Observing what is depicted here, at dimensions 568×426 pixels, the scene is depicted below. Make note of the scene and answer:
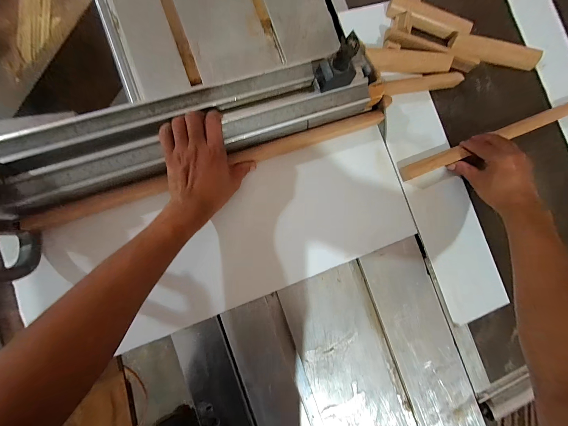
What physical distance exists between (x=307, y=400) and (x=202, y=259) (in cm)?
29.0

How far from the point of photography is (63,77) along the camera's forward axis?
33.35 inches

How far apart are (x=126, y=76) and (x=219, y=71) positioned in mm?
160

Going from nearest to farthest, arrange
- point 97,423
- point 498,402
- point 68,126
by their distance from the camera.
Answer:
1. point 68,126
2. point 97,423
3. point 498,402

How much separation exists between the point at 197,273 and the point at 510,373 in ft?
1.833

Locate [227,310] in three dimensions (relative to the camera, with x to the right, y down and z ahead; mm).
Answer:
(-88, 153, 376)

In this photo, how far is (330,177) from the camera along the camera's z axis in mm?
401

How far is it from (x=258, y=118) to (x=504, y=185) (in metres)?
0.381

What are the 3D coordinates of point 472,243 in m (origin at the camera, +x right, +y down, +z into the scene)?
(0.346, 0.057, 0.443)

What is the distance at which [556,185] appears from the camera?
0.495 meters

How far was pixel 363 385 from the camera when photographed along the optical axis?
394 millimetres

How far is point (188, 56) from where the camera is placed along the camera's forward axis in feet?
1.315

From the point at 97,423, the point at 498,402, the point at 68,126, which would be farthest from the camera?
the point at 498,402

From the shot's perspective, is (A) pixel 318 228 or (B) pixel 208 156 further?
(A) pixel 318 228

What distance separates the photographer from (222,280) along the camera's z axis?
38.0cm

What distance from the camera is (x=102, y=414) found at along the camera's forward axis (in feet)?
1.256

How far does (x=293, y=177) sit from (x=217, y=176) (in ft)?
0.437

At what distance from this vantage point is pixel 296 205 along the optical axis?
1.323ft

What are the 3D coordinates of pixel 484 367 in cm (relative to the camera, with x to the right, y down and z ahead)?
(35.5, 27.2, 42.6)

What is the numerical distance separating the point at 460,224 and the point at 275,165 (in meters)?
0.355

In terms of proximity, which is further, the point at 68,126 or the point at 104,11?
the point at 104,11

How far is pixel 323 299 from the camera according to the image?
39.9cm

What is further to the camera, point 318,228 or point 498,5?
point 498,5
